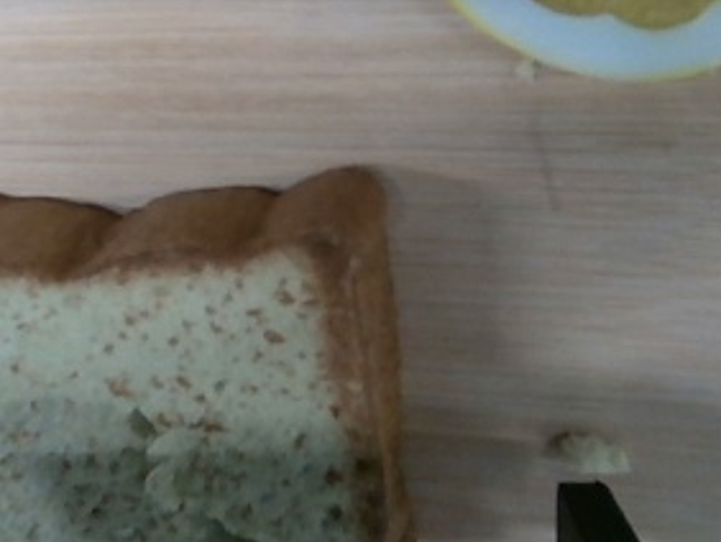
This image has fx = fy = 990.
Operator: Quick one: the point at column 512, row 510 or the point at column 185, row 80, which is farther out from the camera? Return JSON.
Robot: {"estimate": "point at column 512, row 510"}
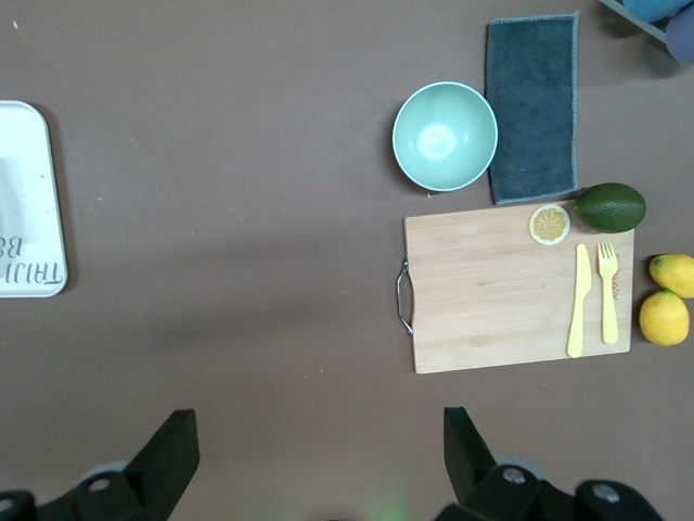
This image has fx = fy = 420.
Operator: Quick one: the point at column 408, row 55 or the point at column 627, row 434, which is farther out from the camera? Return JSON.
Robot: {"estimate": "point at column 627, row 434"}
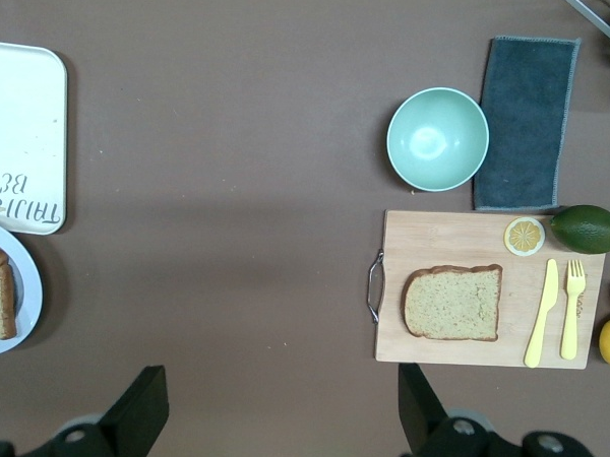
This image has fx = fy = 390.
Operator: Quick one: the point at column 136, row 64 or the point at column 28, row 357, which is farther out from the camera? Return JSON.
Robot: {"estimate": "point at column 28, row 357"}
